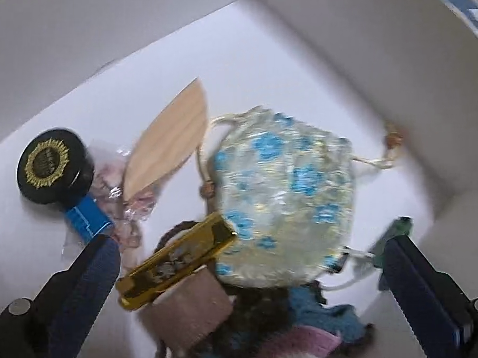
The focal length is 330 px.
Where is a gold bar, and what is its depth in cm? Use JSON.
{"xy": [176, 261], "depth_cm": 16.7}
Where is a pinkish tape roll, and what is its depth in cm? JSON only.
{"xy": [192, 303], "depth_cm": 14.1}
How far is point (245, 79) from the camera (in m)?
0.245
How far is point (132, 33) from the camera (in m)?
0.218
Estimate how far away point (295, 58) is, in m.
0.262
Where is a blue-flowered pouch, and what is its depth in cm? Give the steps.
Pixel: (287, 195)
Edges: (215, 197), (354, 197)
Span in the image = 354 - 215 = 139 px
Real span ≈ 8.6 cm
Distance = focal length × real span / span in the image = 330 × 8.6 / 139 = 20.4 cm
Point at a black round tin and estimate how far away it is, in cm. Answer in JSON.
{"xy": [52, 163], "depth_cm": 15.8}
